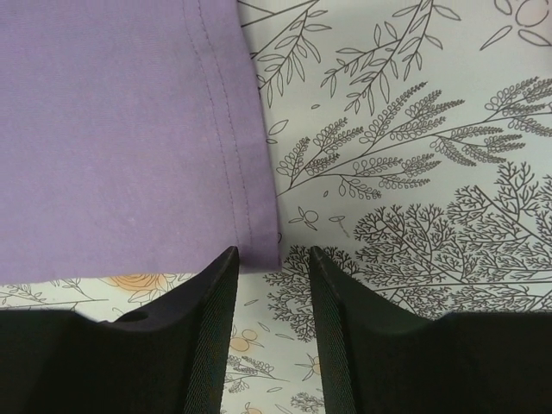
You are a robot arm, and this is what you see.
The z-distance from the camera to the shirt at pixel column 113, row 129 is 147 mm.
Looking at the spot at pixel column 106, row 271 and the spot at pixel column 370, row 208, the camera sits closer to the spot at pixel column 370, row 208.
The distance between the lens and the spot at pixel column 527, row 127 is 112 mm.
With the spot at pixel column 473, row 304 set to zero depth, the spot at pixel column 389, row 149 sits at -20 mm.
